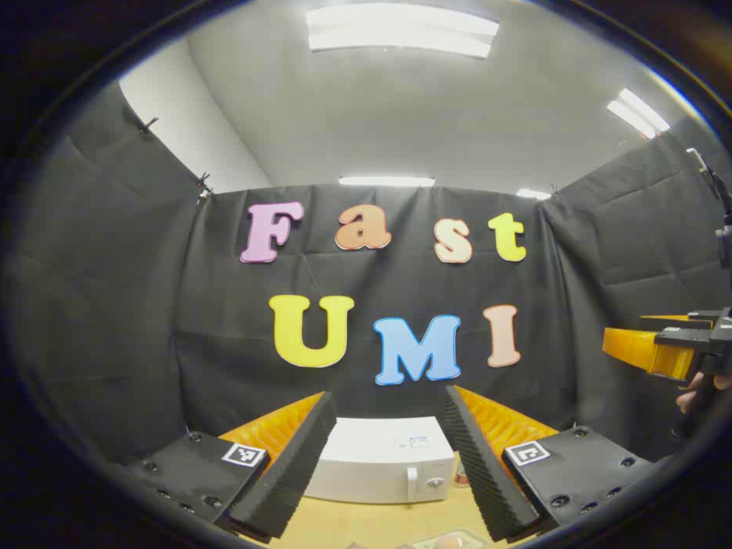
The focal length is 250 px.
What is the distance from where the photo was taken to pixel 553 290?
3.324ft

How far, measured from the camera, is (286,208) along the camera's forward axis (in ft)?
3.999

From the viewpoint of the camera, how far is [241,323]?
0.971m

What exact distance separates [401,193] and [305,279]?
70.9cm

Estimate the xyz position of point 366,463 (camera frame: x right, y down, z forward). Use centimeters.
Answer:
(-1.3, 52.6, 44.2)

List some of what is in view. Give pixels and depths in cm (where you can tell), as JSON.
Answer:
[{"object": "white microwave", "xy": [380, 463], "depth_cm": 44.0}, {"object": "handle", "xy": [410, 482]}, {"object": "wooden table", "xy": [372, 520]}]

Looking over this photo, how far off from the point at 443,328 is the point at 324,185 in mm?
1043

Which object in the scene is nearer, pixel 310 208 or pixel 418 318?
pixel 418 318

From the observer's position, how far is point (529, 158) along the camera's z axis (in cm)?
224.8

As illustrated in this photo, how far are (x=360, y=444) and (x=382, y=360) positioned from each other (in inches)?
17.85

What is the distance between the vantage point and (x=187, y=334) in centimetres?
89.9

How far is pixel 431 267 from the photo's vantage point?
1112 millimetres

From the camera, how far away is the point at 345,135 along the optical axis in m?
2.542

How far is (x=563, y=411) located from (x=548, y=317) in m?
0.579

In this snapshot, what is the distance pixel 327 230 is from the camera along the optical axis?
1184mm

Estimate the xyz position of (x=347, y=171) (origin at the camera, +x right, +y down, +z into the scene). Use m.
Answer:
(-0.286, -1.627, 3.200)

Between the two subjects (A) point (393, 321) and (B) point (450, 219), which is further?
(B) point (450, 219)

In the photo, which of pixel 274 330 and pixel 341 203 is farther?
pixel 341 203
